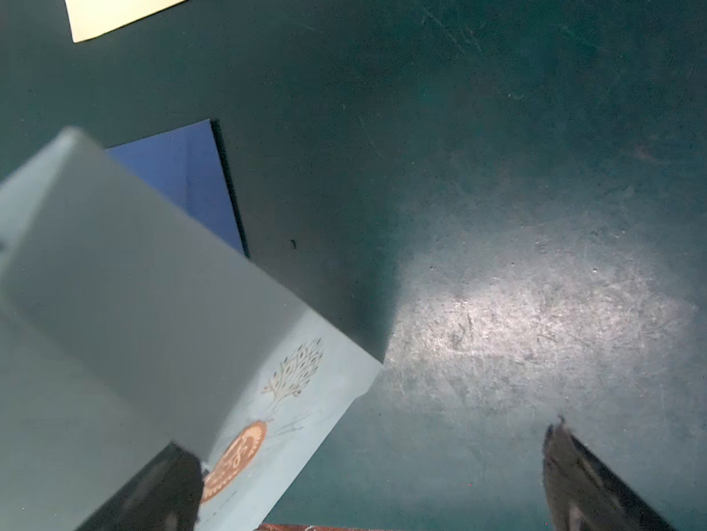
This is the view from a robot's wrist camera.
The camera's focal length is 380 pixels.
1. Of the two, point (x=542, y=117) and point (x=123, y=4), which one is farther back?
Point (x=123, y=4).
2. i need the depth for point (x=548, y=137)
6.6in.
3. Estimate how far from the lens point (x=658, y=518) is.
2.8in.
